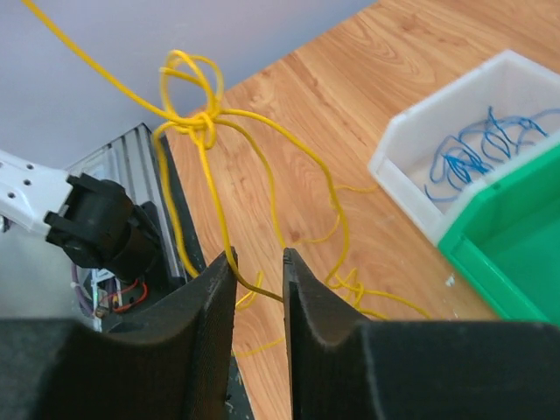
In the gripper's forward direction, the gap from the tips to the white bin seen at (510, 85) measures 27 centimetres.
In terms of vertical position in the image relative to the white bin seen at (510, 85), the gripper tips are further down.
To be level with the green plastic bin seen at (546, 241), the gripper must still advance 12 centimetres.
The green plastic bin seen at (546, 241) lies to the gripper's right.
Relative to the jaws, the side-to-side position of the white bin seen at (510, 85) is 25 centimetres right.
